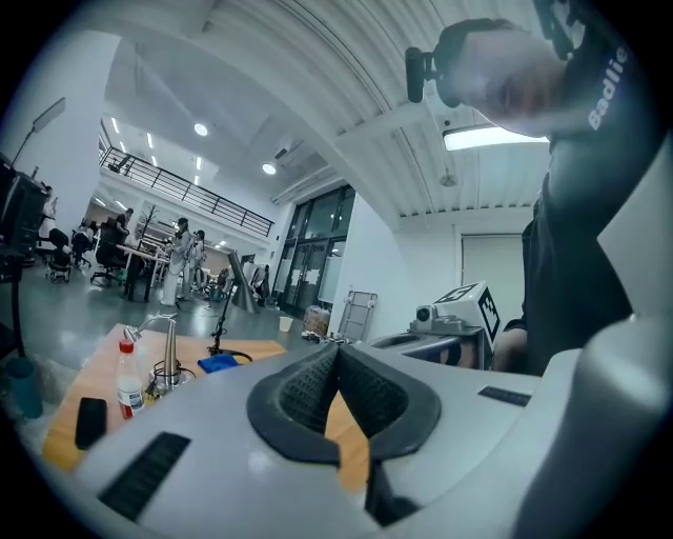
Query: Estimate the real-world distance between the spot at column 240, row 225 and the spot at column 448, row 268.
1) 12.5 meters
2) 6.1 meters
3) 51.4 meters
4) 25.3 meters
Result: 2) 6.1 meters
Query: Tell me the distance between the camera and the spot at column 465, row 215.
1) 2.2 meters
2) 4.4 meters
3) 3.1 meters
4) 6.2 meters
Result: 1) 2.2 meters
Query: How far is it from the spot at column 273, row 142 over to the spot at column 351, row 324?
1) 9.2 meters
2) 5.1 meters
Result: 2) 5.1 meters
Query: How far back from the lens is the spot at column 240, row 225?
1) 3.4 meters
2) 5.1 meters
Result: 2) 5.1 meters
